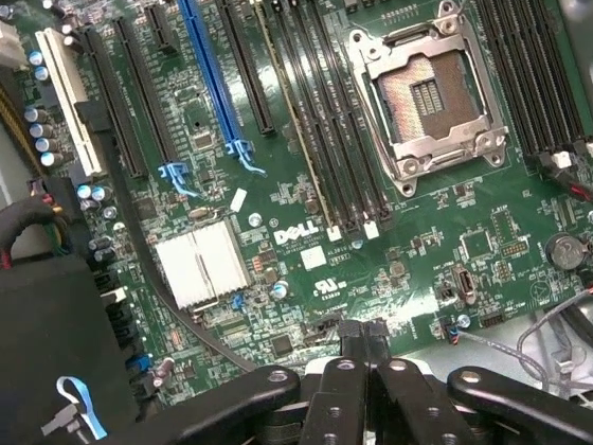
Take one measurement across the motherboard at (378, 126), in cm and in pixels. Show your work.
Actual size ≈ 30.8 cm
Edges: (77, 195), (579, 81)
Size in the image = sqrt((579 - 77)^2 + (195 - 81)^2) = 515 px
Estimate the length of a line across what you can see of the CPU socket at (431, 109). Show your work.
Actual size ≈ 8.4 cm
Edges: (405, 29), (450, 165)
Size in the image = sqrt((450 - 405)^2 + (165 - 29)^2) = 143 px
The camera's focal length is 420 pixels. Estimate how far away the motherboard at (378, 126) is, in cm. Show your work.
Depth = focal length * actual size / size in the image = 420 * 30.8 / 515 = 25.1 cm
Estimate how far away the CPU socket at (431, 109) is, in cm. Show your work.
Depth = focal length * actual size / size in the image = 420 * 8.4 / 143 = 24.7 cm
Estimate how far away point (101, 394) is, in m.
0.21
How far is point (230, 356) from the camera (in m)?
0.24
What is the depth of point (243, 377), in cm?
9.9
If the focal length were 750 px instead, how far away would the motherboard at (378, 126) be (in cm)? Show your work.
Depth = focal length * actual size / size in the image = 750 * 30.8 / 515 = 44.9 cm
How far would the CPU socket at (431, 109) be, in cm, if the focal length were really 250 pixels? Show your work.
Depth = focal length * actual size / size in the image = 250 * 8.4 / 143 = 14.7 cm
